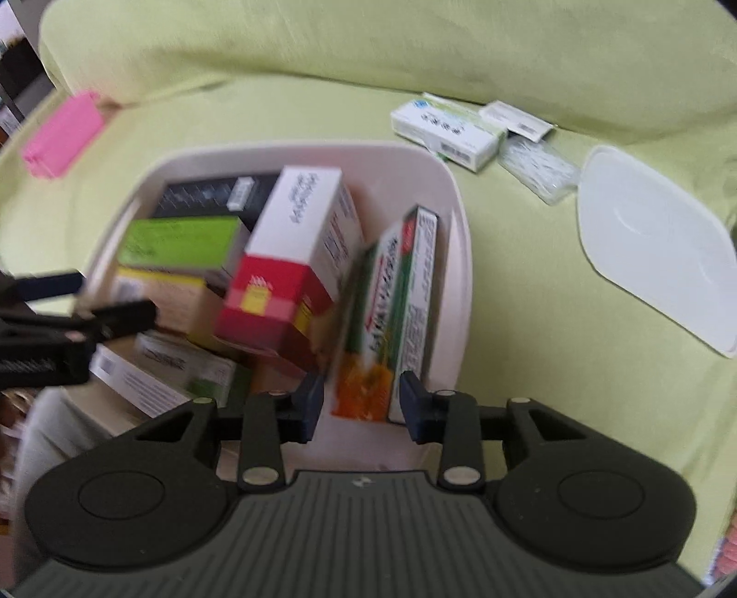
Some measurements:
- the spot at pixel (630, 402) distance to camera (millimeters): 216
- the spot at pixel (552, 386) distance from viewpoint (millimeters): 235
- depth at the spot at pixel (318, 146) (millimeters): 220
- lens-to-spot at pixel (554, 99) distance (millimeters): 328
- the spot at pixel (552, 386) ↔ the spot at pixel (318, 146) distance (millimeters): 251
